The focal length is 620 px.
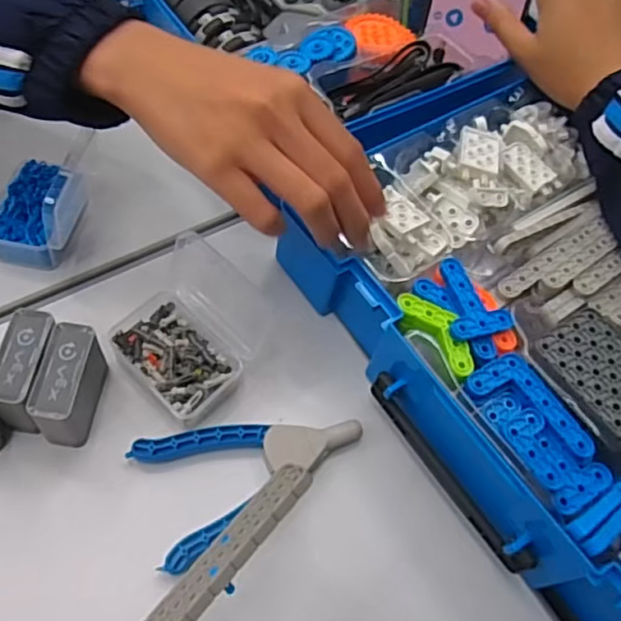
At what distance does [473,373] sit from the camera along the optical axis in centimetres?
34.7

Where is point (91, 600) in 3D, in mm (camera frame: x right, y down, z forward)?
(-115, 151, 327)

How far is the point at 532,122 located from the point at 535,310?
0.15 m

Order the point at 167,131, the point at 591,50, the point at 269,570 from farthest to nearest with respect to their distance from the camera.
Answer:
the point at 591,50 > the point at 269,570 > the point at 167,131

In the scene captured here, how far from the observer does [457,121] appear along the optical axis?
0.45m

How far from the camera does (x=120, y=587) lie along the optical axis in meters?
0.33

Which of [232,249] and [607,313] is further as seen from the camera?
[232,249]

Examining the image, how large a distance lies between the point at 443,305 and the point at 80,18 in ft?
0.83

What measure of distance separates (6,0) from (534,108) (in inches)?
14.25

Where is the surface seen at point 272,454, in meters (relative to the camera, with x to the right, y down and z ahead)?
(-0.023, 0.082, 0.363)

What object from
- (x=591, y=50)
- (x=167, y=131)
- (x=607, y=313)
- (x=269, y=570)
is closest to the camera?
(x=167, y=131)

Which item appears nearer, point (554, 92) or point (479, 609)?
point (479, 609)

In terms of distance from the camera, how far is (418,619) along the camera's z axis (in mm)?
347

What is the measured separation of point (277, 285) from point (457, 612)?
21.6cm

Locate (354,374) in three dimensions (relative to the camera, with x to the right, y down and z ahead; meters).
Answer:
(0.026, 0.039, 0.402)

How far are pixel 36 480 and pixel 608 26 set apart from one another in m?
0.47

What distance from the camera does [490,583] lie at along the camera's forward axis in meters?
0.36

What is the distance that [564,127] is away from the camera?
18.31 inches

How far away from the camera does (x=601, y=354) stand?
0.37 meters

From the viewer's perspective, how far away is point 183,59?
301 millimetres

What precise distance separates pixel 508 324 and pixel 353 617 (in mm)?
177

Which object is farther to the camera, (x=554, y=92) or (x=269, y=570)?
(x=554, y=92)

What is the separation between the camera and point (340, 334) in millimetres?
415
